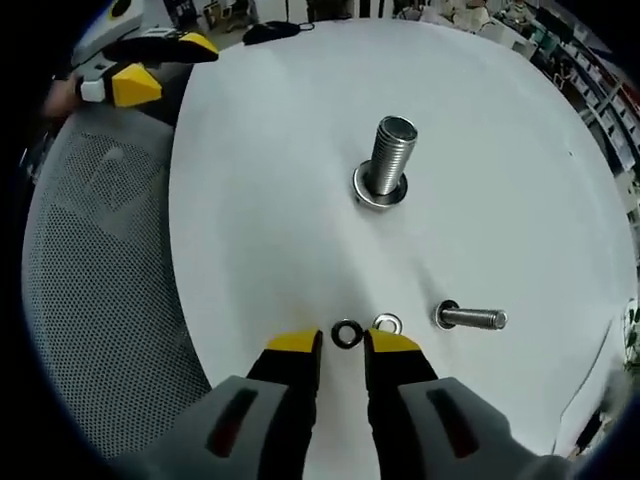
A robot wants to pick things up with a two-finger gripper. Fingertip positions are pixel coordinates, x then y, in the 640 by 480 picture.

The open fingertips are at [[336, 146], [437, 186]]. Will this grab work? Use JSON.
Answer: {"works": true}

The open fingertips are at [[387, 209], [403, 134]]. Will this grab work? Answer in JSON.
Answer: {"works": true}

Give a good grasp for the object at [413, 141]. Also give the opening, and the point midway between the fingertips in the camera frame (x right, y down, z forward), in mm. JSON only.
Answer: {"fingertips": [[352, 155], [420, 179]], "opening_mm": 42, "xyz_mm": [31, -41, 113]}

